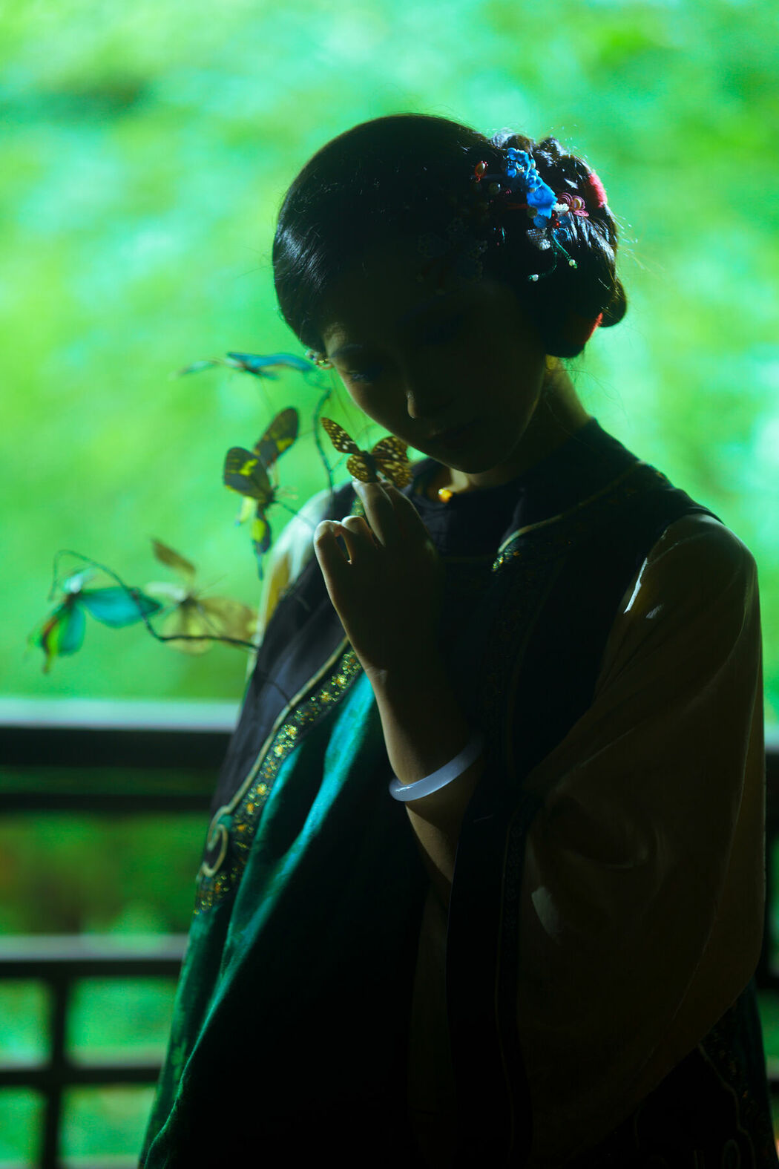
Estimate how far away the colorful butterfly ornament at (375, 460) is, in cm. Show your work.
Edges: (322, 426), (408, 450)
Physical span ~ 6.1 cm
Span in pixels = sqrt((408 - 322)**2 + (450 - 426)**2) = 89 px
Focal length ~ 2770 px
Depth = focal length * physical span / span in pixels = 2770 * 6.1 / 89 = 189.9 cm
